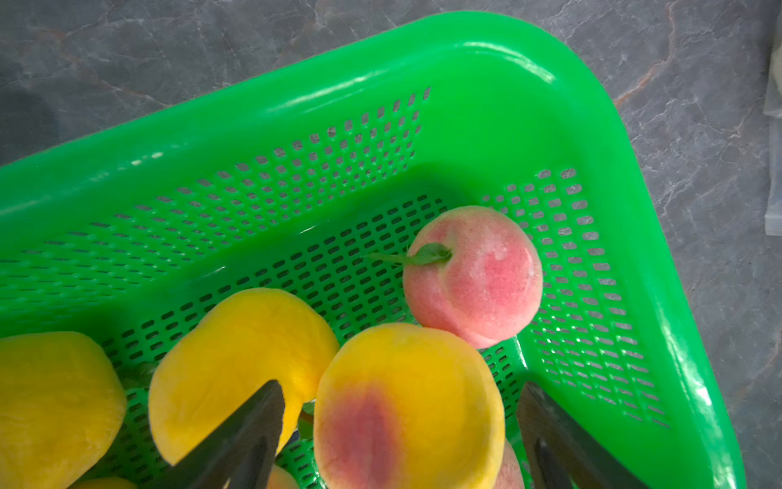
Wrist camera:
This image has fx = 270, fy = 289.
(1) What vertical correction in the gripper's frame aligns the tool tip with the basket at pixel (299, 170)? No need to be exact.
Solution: up 6 cm
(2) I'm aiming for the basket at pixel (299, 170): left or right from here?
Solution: left
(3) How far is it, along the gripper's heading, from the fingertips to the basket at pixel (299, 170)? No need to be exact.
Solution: 6 cm
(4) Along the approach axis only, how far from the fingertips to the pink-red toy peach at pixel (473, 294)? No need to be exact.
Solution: 4 cm
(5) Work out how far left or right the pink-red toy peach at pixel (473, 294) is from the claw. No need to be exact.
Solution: right 3 cm
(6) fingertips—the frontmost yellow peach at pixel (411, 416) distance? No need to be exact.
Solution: 1 cm
